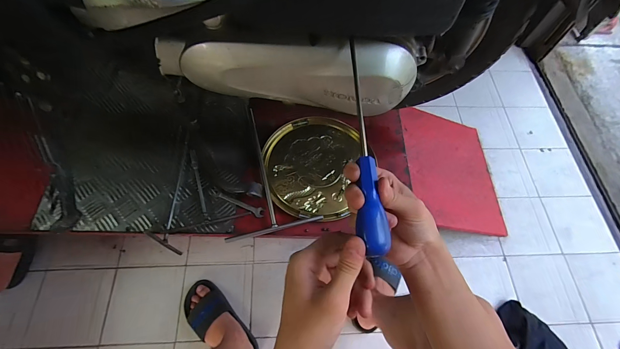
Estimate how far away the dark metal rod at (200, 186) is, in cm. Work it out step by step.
Edges: (190, 149), (207, 221)
Actual span parallel to the image plane ≈ 15.9 cm
Apparent span = √((207 - 190)² + (221 - 149)²) = 74 px
Focal length ≈ 290 px
Depth = focal length · actual span / apparent span = 290 · 15.9 / 74 = 62.3 cm
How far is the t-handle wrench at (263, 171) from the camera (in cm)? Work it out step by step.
Edges: (251, 108), (251, 237)
Actual span parallel to the image plane ≈ 28.9 cm
Apparent span = 237 - 108 = 129 px
Depth = focal length · actual span / apparent span = 290 · 28.9 / 129 = 65.0 cm
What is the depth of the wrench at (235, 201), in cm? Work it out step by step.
Edges: (212, 194), (263, 214)
Actual span parallel to the image plane ≈ 11.7 cm
Apparent span = √((263 - 212)² + (214 - 194)²) = 55 px
Depth = focal length · actual span / apparent span = 290 · 11.7 / 55 = 61.7 cm
